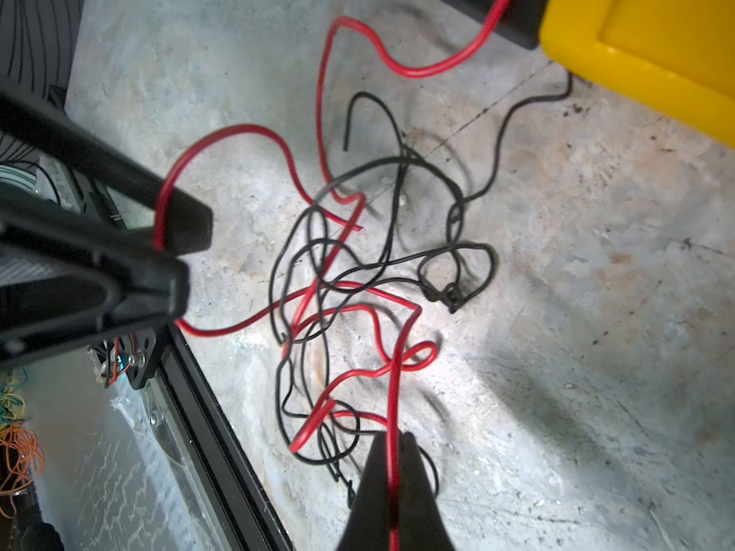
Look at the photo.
(1) Which is farther away in this picture, the surface at 329,409 or the surface at 65,148?
Solution: the surface at 329,409
(2) Could you estimate how far the surface at 609,364 is from the camera?
Solution: approx. 9.9 centimetres
(3) is the surface at 606,297 further away than 20 centimetres from cam
True or false?
Solution: false
(4) how far away is the surface at 609,364 from the surface at 200,244
Solution: approx. 14.7 centimetres
(5) Camera-to-surface at 586,221 range?
Solution: approx. 10.1 centimetres
(6) How far does the camera sit from the surface at 502,260?
Solution: approx. 11.8 centimetres
